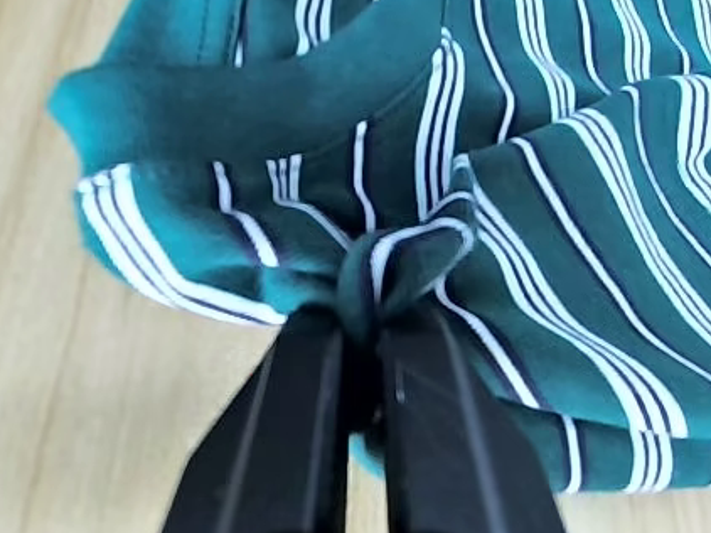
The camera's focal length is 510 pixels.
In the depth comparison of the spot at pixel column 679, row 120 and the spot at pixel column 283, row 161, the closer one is the spot at pixel column 283, row 161.
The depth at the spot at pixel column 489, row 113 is 14.5 cm.
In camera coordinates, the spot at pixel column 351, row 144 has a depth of 11.5 cm.
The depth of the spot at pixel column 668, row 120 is 16.8 cm.
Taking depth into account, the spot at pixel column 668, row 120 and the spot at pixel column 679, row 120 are 0.6 cm apart.
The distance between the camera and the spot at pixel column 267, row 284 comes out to 9.1 cm.
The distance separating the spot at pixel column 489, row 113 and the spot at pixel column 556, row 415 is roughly 8.2 cm.
